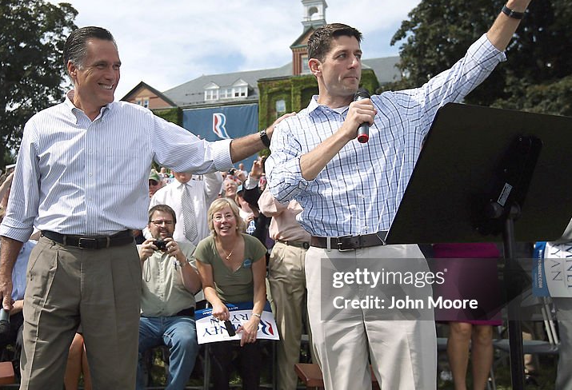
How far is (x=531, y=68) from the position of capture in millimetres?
21580

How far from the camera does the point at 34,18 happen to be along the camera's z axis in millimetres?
28861

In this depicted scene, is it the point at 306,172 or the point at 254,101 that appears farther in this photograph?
the point at 254,101

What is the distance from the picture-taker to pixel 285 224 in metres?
5.18

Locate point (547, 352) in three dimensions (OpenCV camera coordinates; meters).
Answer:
(2.21, 1.34, 4.95)

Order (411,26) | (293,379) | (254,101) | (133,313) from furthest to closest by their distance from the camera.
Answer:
(254,101), (411,26), (293,379), (133,313)

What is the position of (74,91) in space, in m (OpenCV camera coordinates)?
(-1.11, -0.54, 2.86)

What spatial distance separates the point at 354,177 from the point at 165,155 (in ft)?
3.64

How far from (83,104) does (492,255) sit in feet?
11.2

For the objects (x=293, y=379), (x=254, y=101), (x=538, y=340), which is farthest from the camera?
(x=254, y=101)

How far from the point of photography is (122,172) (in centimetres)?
282

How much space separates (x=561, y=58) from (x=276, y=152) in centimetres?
2214

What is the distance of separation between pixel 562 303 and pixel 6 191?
554 centimetres

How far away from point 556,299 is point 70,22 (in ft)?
101

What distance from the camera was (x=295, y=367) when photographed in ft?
11.2

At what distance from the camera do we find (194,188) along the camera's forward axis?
6405mm

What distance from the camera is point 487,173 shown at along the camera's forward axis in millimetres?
1975

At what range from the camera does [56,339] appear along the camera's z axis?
270 cm

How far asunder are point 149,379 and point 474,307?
11.3 ft

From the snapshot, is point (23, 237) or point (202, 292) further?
point (202, 292)

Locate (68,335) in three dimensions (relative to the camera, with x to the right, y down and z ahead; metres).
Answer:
(-1.10, 0.71, 2.76)

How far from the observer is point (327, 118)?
262cm

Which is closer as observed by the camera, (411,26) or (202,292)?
(202,292)
